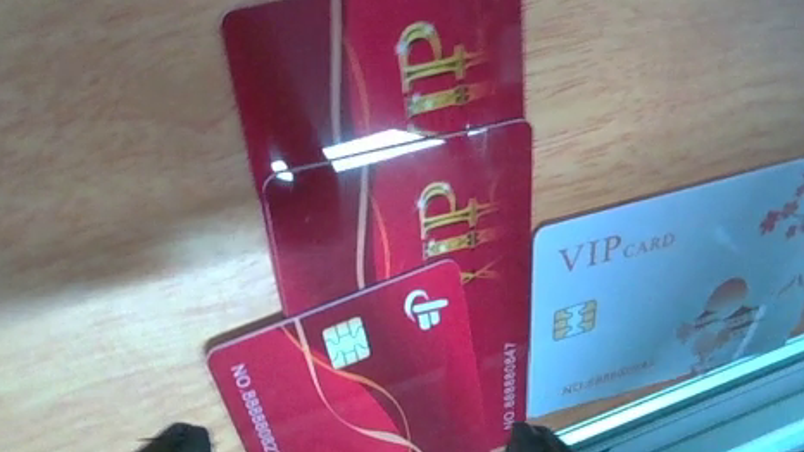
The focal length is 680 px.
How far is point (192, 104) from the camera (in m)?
0.110
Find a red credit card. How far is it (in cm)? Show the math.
Location: (418, 54)
Opposite edges: (236, 101), (521, 41)
Apparent size = sqrt((521 - 236)**2 + (101 - 41)**2) = 291 px
Actual size ~ 5.3 cm
Distance = focal length * actual size / apparent size = 680 * 5.3 / 291 = 12.4 cm
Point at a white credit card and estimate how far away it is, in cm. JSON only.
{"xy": [678, 283], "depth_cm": 16.4}
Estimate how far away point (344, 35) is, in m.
0.113
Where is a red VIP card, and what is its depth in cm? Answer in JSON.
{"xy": [352, 401], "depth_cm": 14.6}
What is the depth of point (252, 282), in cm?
12.8
